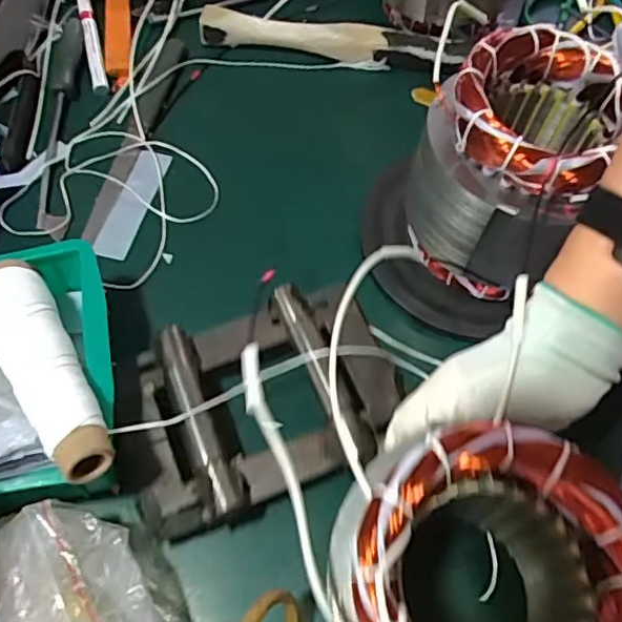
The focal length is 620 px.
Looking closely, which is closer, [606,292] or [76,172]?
[606,292]

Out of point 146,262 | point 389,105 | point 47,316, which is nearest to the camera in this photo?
point 47,316

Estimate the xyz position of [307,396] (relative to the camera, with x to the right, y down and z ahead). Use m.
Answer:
(-0.003, 0.066, 0.486)

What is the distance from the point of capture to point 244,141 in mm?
615

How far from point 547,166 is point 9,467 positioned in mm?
369

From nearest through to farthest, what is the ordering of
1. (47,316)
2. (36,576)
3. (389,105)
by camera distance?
(36,576) → (47,316) → (389,105)

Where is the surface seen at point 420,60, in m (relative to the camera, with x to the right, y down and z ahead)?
(0.115, -0.263, 0.646)

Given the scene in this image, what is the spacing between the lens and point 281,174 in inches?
23.54

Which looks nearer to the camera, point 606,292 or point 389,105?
point 606,292

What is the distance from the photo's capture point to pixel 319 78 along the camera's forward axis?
657mm

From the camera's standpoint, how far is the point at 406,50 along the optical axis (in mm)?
640

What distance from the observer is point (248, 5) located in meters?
0.706

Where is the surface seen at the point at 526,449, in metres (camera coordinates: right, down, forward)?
(0.100, 0.064, 0.291)

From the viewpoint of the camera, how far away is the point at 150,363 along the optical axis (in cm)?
46.5

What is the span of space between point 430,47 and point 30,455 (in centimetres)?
53.4

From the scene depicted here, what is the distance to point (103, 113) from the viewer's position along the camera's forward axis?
61.0 centimetres

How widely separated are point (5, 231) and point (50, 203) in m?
0.045

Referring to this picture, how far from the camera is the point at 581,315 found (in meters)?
0.312

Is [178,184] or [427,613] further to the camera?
[178,184]

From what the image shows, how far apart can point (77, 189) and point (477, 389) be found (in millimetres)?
416

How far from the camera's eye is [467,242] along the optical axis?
44.7 cm

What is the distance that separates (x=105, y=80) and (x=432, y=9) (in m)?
0.348

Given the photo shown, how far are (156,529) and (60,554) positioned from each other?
0.069 m
